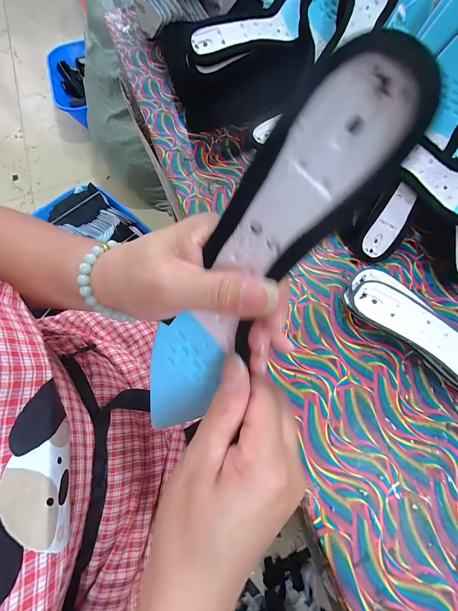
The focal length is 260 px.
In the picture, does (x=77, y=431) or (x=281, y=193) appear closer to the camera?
(x=281, y=193)

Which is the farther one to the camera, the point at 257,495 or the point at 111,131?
the point at 111,131

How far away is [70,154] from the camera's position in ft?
4.708

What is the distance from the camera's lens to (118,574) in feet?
0.804

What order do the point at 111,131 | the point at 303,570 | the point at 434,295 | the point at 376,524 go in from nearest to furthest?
the point at 376,524 < the point at 434,295 < the point at 303,570 < the point at 111,131

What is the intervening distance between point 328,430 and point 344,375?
5.8cm

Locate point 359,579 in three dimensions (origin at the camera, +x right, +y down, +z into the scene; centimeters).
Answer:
(10.9, 22.9, 21.6)

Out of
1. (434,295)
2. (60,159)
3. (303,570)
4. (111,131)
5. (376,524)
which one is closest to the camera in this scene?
(376,524)

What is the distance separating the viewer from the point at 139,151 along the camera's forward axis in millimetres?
1020

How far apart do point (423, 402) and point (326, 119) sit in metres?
0.288

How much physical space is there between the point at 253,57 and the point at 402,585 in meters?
0.590

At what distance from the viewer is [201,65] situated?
32.8 centimetres

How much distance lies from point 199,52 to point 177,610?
19.85 inches

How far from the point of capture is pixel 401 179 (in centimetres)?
28.6

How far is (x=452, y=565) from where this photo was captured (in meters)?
0.219

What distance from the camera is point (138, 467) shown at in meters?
0.282

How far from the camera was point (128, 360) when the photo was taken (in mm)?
346

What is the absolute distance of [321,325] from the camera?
29.8 cm

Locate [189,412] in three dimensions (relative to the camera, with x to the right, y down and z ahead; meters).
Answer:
(-0.028, 0.076, 0.184)

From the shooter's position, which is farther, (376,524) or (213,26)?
(213,26)

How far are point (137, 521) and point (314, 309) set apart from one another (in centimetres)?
30.0

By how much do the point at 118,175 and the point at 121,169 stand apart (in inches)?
2.39

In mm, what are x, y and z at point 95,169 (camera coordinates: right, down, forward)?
(-699, -711, 1350)
